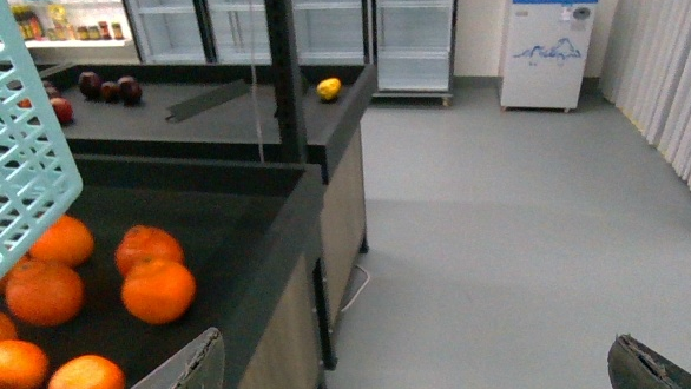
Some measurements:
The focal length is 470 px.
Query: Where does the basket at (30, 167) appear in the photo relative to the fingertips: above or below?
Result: above
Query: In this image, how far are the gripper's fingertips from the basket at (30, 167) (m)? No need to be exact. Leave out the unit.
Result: 0.40
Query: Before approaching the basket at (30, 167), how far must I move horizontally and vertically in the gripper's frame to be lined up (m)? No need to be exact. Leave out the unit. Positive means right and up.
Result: -0.29, -0.06
